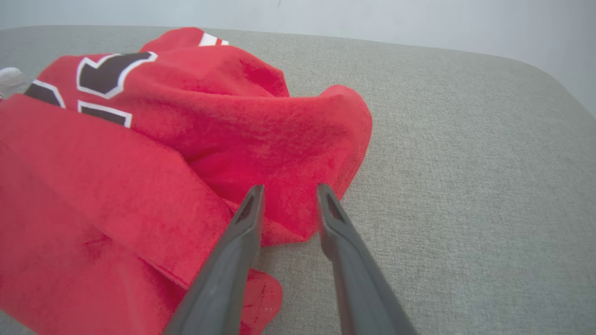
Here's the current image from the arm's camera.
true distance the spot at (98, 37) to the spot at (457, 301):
0.509 m.
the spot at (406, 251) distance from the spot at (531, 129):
0.210 m.
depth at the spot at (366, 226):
0.156 m.
